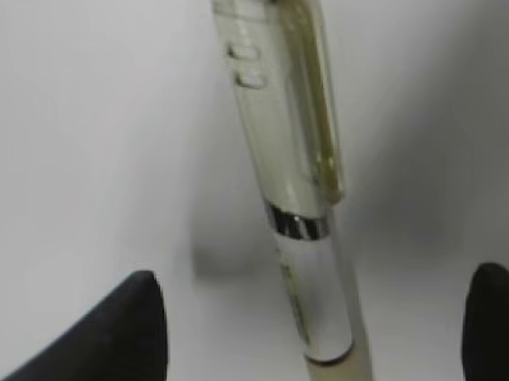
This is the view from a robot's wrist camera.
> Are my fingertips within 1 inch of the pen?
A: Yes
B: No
B
